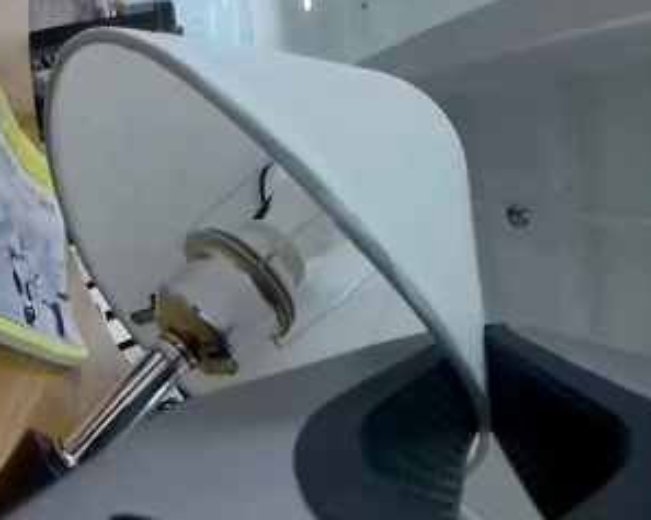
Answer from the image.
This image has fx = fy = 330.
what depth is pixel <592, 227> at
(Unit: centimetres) Somewhere near 217.4 centimetres.
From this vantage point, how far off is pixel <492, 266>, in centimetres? Estimated at 358.5 centimetres.
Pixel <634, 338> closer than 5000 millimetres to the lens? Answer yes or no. yes
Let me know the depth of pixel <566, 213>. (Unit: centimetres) Roughly 237.5 centimetres.
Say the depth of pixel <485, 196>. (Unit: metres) I'd say 3.200 metres.
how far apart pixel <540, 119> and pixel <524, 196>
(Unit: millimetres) Roughly 813 millimetres in a straight line.
